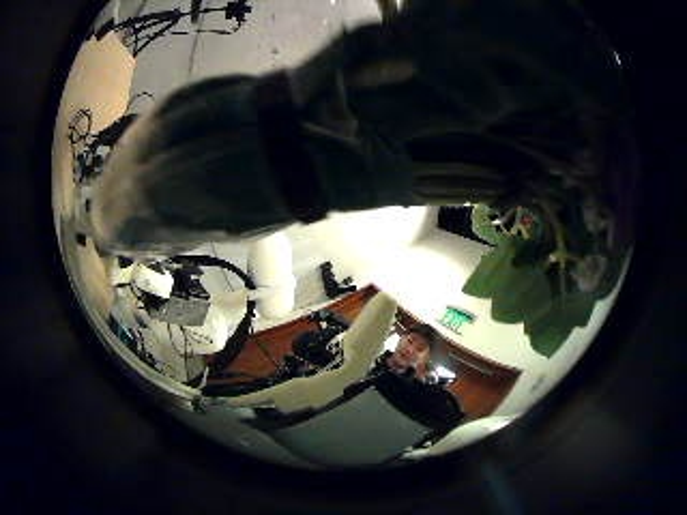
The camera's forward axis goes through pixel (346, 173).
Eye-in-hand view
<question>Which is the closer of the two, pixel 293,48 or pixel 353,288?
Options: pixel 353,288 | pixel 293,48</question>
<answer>pixel 293,48</answer>
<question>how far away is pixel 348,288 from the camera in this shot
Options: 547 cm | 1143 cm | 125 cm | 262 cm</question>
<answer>125 cm</answer>
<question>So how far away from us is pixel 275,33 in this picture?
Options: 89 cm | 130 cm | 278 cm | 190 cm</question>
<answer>89 cm</answer>
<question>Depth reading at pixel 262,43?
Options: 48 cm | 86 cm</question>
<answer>86 cm</answer>
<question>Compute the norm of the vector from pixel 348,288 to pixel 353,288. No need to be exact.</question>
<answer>4 cm.</answer>
